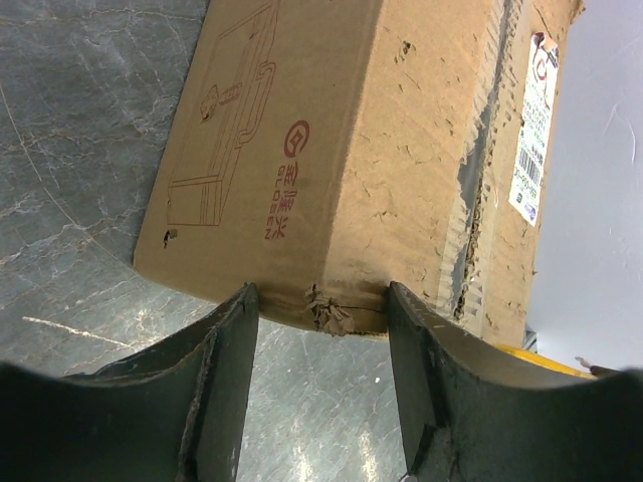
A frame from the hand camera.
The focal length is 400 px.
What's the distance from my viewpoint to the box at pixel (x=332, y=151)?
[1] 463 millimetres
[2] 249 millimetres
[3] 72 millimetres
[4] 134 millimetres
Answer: 4
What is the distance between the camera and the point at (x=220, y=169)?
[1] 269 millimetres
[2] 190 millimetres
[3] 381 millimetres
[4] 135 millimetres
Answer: 2
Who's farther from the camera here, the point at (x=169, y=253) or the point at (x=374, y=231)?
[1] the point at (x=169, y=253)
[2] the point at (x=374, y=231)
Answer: 1
